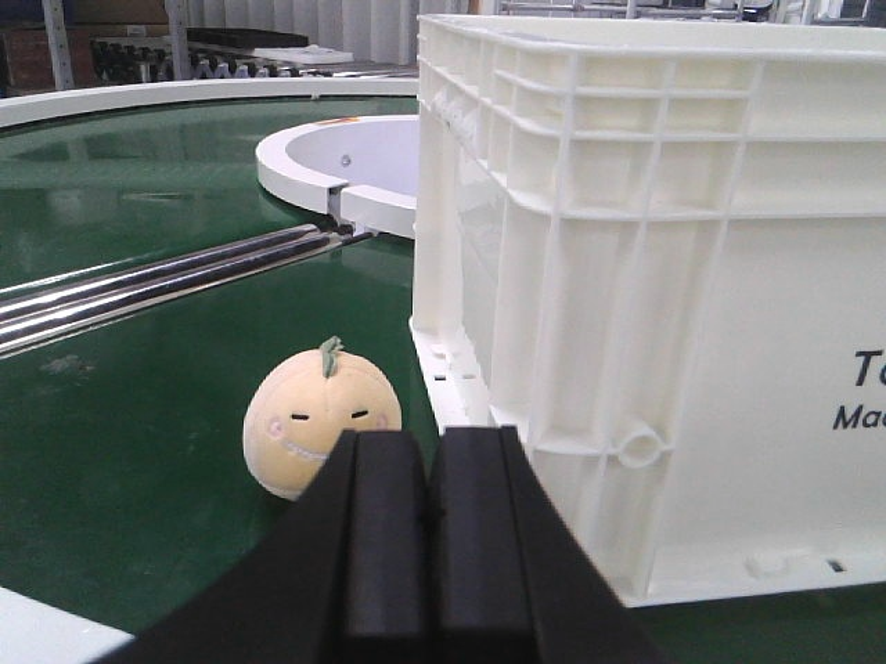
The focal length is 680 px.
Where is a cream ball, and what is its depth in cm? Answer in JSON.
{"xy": [321, 422], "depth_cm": 32.3}
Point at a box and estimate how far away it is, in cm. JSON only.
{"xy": [665, 277], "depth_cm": 23.5}
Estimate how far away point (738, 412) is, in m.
0.266
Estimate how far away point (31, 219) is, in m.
0.747
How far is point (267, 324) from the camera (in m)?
0.529
